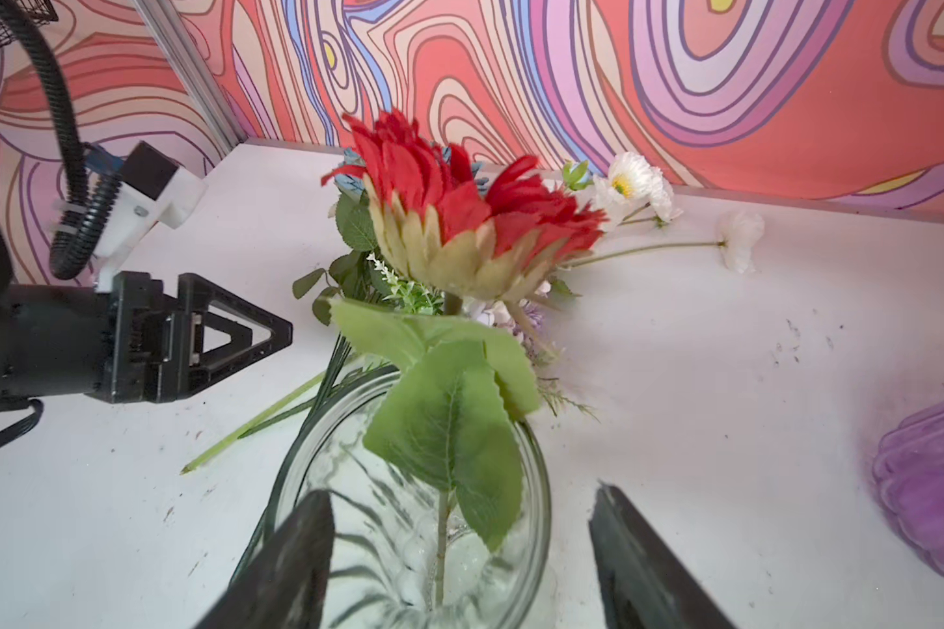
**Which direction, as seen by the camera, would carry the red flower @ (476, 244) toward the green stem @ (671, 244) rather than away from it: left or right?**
Right

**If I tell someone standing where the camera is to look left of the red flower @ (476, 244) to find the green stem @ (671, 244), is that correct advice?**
No

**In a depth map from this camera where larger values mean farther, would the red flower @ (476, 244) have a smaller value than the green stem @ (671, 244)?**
Yes

